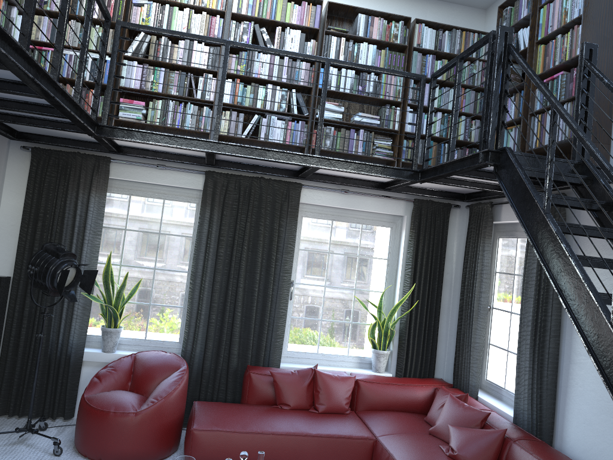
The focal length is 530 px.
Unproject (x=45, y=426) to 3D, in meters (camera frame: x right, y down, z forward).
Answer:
(-2.18, 1.81, 4.42)

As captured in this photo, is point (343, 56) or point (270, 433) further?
point (343, 56)

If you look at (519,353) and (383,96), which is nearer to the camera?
(519,353)

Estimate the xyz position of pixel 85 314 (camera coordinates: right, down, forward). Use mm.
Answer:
(-1992, 954, 4776)

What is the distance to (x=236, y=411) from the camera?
14.3 ft

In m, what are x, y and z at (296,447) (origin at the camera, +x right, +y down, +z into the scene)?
(-0.08, 1.82, 4.05)

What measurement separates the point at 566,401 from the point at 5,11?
15.9ft

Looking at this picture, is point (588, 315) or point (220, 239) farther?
point (220, 239)

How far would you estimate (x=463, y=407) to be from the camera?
4.21 meters

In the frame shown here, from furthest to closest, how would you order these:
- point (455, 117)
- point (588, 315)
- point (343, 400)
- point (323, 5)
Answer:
point (323, 5), point (343, 400), point (455, 117), point (588, 315)

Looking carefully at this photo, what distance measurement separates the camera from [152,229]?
5.14 metres

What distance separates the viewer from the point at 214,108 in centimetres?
516

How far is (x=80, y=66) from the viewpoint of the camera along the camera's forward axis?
3498 millimetres

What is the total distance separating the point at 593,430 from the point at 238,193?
3.39m

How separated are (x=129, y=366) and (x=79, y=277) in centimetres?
94

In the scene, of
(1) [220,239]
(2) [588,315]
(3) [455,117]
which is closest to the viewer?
(2) [588,315]

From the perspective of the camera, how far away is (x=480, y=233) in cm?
501

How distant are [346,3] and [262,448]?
4.24 metres

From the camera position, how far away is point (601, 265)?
2.72m

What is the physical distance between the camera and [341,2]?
17.9 feet

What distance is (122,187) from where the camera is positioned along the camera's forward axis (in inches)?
201

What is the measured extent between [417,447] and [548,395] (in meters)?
1.02

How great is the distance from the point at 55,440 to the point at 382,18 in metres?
4.64
